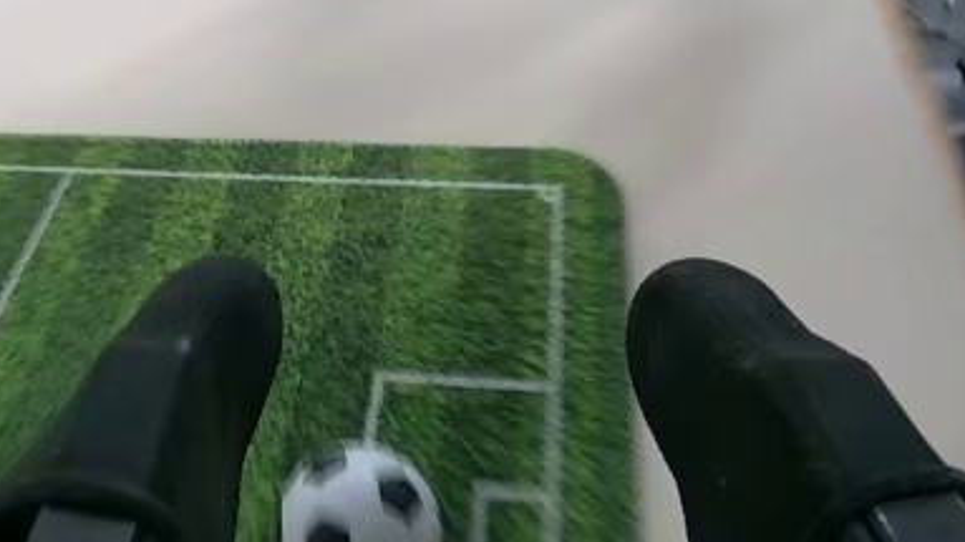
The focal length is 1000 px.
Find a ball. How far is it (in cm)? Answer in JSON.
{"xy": [364, 538], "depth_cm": 13.7}
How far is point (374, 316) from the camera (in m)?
0.183
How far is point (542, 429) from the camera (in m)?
0.159
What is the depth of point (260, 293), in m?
0.115
